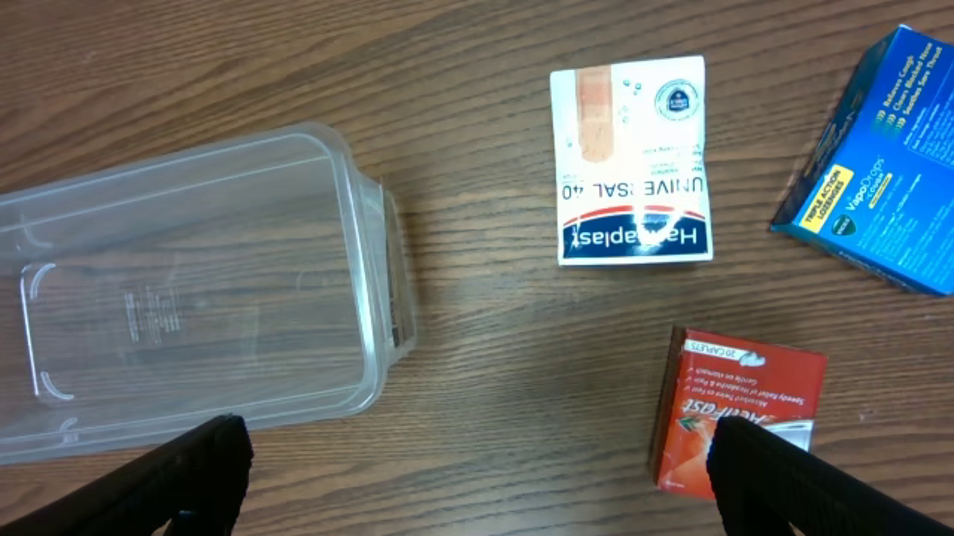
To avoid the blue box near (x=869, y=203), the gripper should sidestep left.
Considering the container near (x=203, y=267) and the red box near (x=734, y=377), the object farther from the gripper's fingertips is the container.
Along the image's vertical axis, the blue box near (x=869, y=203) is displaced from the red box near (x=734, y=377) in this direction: up.
